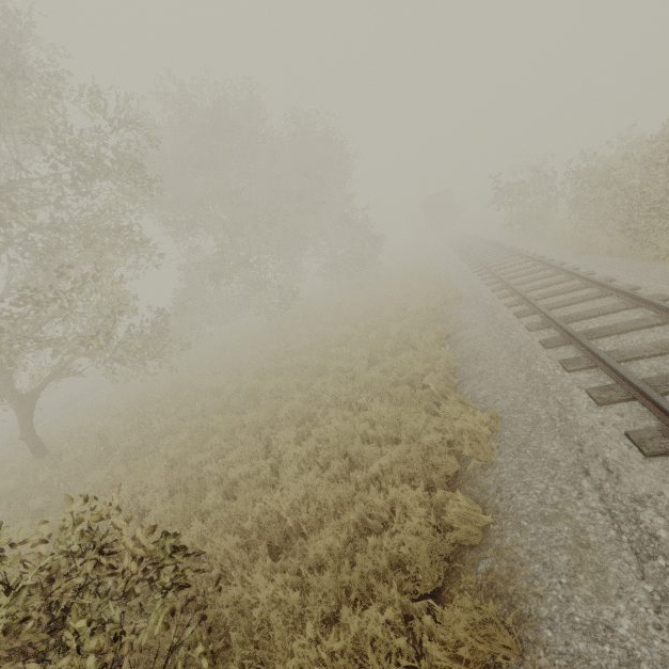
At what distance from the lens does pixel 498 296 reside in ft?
34.1

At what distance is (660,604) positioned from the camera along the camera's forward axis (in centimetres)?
255

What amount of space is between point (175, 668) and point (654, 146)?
63.7 ft

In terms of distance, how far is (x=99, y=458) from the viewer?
1026 centimetres

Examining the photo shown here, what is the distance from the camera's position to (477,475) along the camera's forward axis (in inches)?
178

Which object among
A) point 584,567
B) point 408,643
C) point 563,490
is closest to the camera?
point 584,567

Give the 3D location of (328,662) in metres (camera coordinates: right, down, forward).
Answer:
(-0.06, 2.92, 3.06)

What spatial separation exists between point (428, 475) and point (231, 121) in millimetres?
18689

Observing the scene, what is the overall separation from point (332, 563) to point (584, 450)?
3250mm

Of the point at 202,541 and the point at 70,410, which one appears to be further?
the point at 70,410

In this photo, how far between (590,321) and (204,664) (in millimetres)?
8114

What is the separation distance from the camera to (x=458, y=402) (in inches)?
231

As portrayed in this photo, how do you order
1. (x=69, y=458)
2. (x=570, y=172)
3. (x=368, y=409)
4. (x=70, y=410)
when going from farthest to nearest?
(x=70, y=410) > (x=570, y=172) > (x=69, y=458) > (x=368, y=409)

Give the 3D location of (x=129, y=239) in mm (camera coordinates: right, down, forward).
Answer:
(-6089, -2824, 10128)

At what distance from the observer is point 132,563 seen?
8.99 ft

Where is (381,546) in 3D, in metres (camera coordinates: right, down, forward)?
(0.60, 2.68, 4.34)

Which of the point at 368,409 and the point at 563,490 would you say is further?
the point at 368,409

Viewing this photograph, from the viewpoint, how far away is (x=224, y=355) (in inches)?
693

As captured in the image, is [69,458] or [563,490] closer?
[563,490]

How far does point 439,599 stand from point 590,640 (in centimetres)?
150

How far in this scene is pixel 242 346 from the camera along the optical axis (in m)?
18.3

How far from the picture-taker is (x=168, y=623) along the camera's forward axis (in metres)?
3.03
